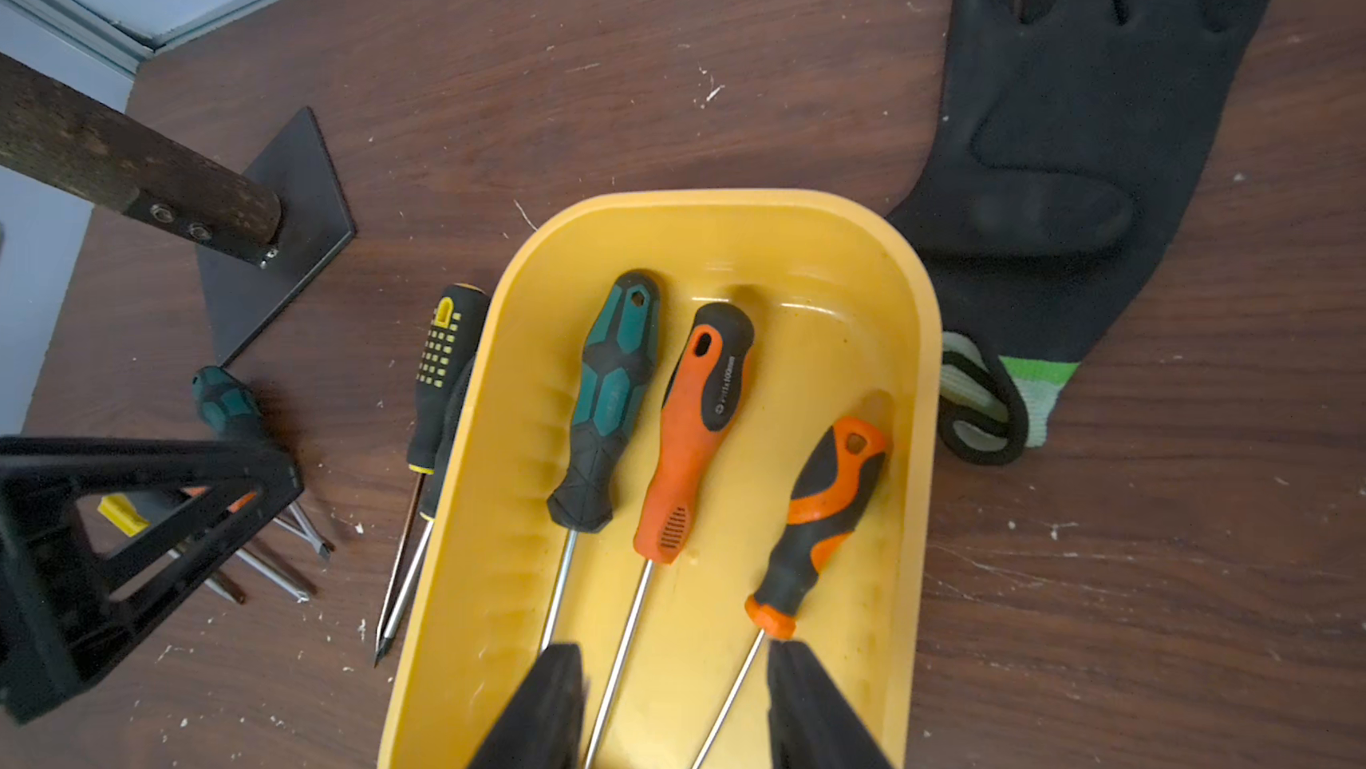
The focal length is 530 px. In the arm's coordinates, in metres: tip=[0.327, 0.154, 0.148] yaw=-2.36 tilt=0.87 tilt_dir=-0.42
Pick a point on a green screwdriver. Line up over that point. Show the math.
Green screwdriver: pixel (610, 402)
Going straight down, the gripper lands at: (789, 622)
Gap right in the picture ≈ -0.067 m
Gap up in the picture ≈ 0.080 m
Picture right, in the arm's axes = (cos(yaw), sin(yaw)) = (cos(-2.36), sin(-2.36)) = (-0.710, -0.704)
Picture up, in the arm's axes = (-sin(yaw), cos(yaw)) = (0.704, -0.710)
Move = gap right * picture right + gap up * picture up = -0.067 * (-0.710, -0.704) + 0.080 * (0.704, -0.710) = (0.104, -0.010) m
New position = tip + move = (0.327, 0.154) + (0.104, -0.010) = (0.431, 0.144) m
Length of the move = sqrt(0.104^2 + (-0.010)^2) = 0.104 m
Lined up already (within 0.02 m)? 0.104 >= 0.02, so no
